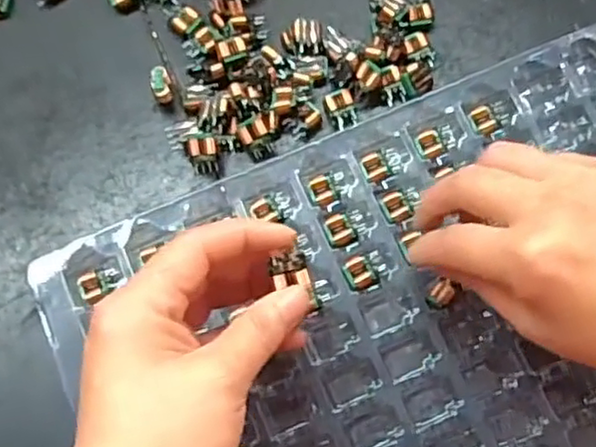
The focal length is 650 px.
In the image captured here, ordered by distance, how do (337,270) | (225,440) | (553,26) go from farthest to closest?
(553,26)
(337,270)
(225,440)

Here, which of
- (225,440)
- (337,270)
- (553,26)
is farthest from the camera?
(553,26)

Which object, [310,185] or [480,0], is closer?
[310,185]

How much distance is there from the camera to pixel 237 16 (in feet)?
1.21

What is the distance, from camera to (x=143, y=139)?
366 mm

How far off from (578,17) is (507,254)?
8.15 inches

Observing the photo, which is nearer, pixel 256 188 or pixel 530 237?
pixel 530 237

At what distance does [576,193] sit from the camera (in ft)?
0.76

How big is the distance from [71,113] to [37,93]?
2.4 cm

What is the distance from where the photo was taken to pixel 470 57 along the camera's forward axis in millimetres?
368

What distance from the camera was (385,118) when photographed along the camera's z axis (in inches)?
13.95

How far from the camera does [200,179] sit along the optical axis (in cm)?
35.8

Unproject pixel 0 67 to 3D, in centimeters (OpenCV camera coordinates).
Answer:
(-16.5, -8.6, 39.1)

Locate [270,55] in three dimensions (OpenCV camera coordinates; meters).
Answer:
(-0.014, -0.090, 0.361)

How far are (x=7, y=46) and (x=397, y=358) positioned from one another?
27.9 cm

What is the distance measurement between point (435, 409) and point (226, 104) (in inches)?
7.41

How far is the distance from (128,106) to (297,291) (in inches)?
6.69

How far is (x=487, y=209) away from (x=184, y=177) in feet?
0.56

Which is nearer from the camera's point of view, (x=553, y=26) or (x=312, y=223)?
(x=312, y=223)

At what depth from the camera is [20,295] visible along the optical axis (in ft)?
1.14

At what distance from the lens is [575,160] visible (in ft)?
0.81

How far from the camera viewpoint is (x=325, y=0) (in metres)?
0.39

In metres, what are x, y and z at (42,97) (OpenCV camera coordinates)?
(-0.140, -0.069, 0.383)
